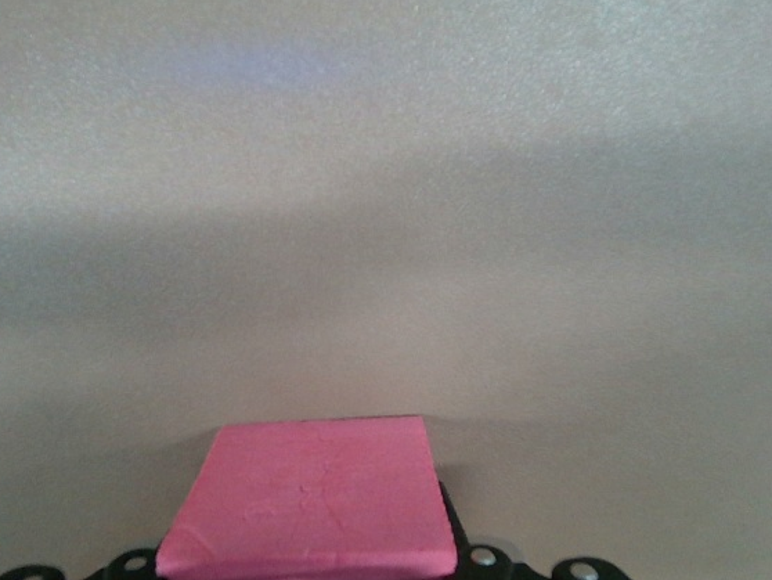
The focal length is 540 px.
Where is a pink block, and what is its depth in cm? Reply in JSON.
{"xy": [310, 529], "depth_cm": 11.1}
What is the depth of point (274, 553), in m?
0.105
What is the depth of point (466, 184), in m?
0.141
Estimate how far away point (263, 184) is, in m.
0.141
